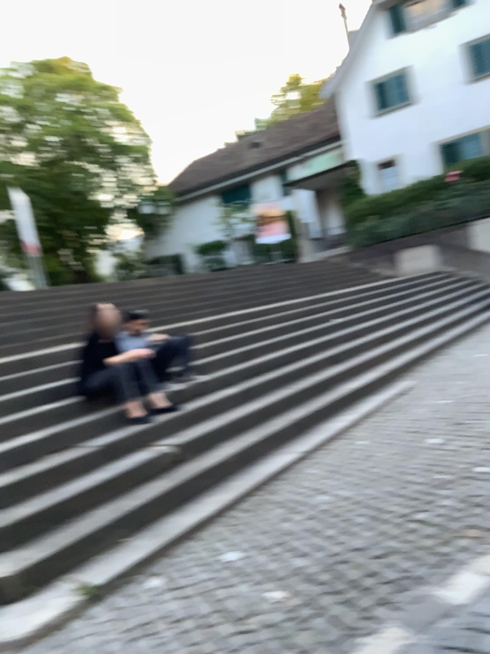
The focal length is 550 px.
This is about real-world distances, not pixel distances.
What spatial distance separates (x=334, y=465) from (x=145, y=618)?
1999mm

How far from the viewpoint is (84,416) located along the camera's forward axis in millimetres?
4645

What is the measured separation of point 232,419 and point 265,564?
85.5 inches

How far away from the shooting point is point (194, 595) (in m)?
2.69

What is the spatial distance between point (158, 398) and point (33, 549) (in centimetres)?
210

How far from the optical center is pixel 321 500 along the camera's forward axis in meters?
3.54

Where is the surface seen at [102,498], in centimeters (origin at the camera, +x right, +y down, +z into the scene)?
(-93, 117, 361)

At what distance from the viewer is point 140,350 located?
4.89 metres

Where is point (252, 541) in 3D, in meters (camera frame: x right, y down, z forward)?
(0.05, 1.27, 3.14)

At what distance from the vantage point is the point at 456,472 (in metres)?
3.60

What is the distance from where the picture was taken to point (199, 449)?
450 centimetres

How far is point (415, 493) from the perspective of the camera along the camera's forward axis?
134 inches

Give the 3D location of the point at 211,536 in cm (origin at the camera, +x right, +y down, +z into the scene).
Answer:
(-19, 129, 329)

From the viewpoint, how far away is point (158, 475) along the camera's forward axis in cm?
401

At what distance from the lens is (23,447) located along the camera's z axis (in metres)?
4.05

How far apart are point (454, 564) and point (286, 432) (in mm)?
2437

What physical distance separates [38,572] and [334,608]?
157 centimetres
